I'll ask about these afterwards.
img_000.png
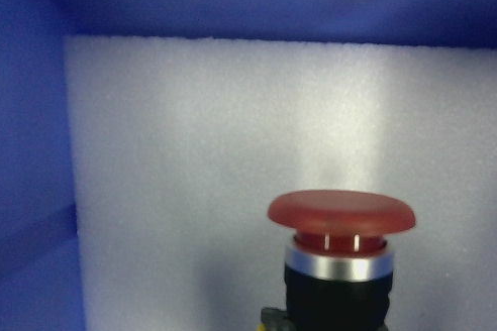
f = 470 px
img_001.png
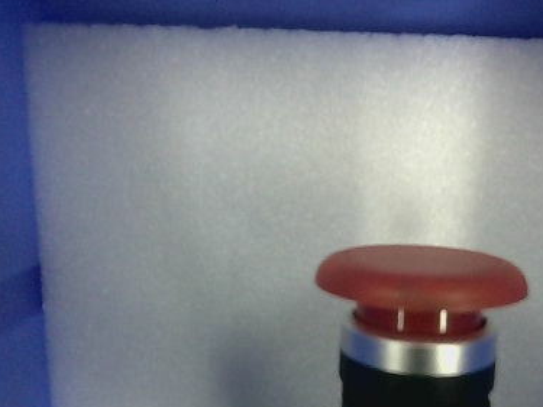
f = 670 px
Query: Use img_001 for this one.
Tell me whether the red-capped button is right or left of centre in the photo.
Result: right
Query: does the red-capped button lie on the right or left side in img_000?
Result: right
